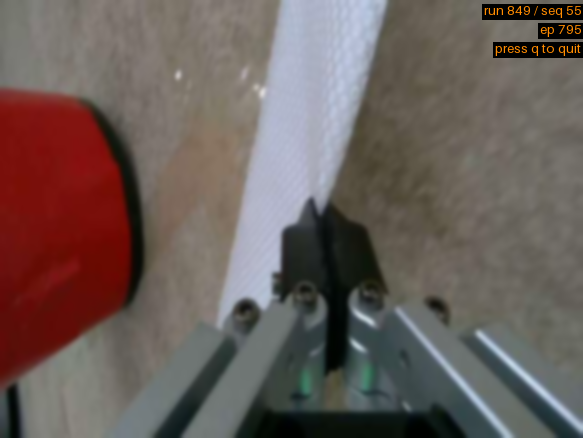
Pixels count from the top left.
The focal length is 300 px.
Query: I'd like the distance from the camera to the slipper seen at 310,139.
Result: 13.6cm
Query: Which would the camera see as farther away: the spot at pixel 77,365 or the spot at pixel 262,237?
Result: the spot at pixel 77,365
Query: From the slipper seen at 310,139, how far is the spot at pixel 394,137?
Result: 3.7cm
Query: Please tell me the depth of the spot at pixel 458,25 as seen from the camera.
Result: 10.8cm
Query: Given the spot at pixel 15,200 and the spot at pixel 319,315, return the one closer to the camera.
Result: the spot at pixel 319,315
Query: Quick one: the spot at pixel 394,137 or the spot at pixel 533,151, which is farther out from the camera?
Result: the spot at pixel 394,137
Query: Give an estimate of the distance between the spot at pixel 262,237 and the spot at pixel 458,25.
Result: 11.7cm
